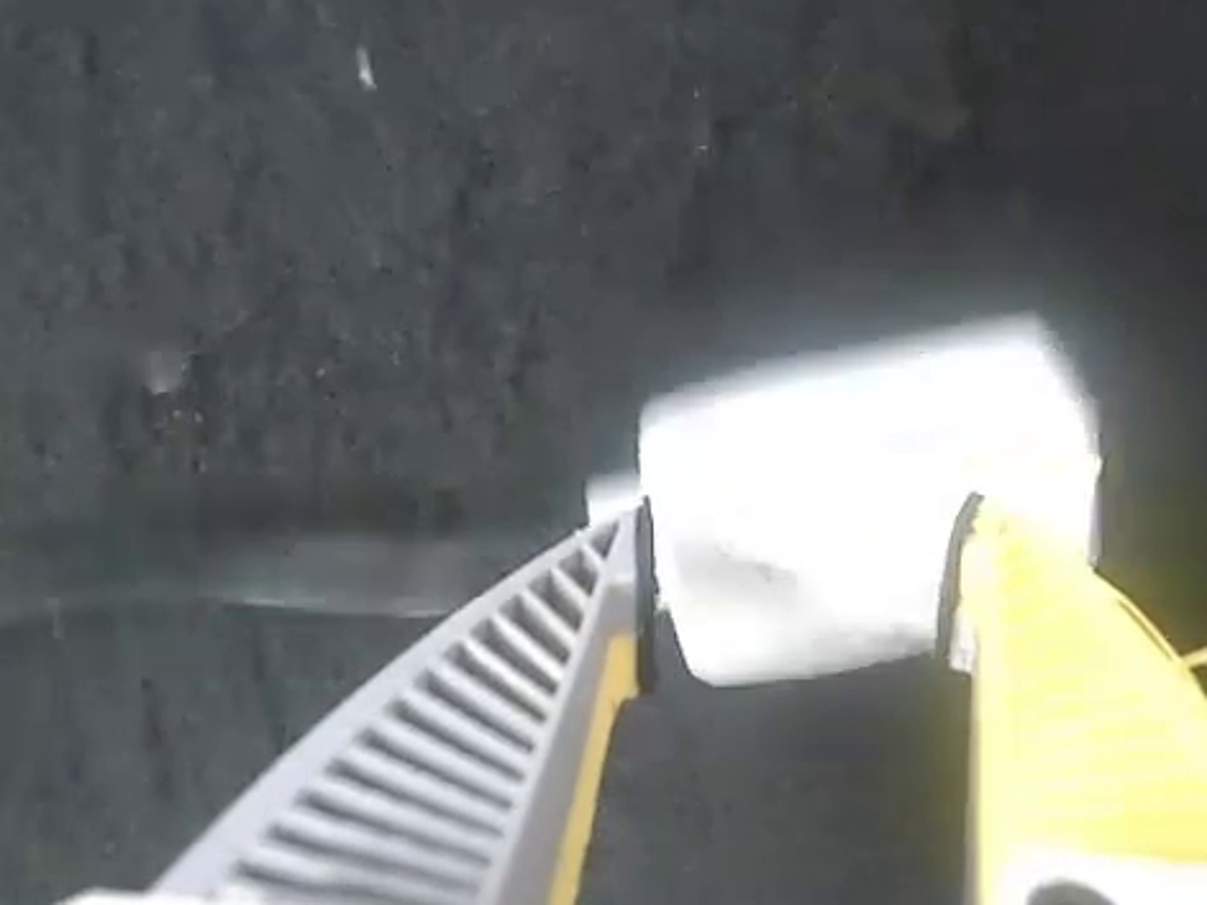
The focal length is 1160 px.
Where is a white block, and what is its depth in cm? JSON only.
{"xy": [862, 483], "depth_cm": 13.8}
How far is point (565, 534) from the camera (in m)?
0.150
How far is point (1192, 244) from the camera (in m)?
0.153
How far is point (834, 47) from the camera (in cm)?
15.4
